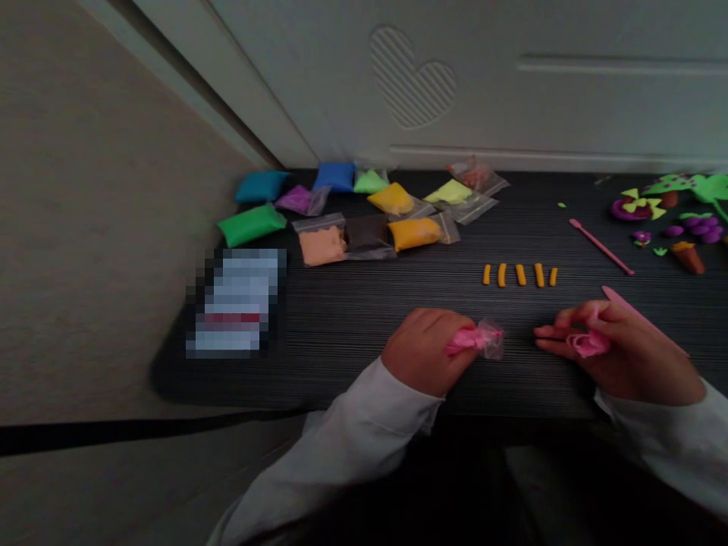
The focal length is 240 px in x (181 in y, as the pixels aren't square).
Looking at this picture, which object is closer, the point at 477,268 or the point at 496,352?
the point at 496,352

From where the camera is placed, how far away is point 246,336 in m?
0.283

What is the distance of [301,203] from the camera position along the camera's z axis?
32.6 centimetres

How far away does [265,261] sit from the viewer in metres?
0.332

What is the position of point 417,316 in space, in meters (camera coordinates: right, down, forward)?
(0.045, 0.050, 0.204)

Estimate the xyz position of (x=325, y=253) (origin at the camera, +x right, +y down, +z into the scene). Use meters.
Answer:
(-0.039, -0.029, 0.296)

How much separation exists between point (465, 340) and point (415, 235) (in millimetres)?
153

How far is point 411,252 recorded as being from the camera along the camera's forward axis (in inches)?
10.93

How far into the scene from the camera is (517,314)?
0.210m

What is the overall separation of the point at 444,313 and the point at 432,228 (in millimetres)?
130

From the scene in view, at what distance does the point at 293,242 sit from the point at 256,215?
55 millimetres

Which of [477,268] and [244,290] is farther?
[244,290]

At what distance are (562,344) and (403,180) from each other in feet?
1.288

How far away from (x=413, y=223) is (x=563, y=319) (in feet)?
0.638

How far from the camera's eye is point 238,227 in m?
0.336

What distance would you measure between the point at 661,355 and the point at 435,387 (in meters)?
0.155

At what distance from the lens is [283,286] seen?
320 millimetres

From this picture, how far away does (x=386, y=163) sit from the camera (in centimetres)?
33.5

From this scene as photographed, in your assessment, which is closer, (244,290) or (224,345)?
(224,345)

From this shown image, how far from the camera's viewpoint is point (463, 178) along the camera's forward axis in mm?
279

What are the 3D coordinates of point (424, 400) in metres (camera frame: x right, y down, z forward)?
(0.041, 0.120, 0.165)
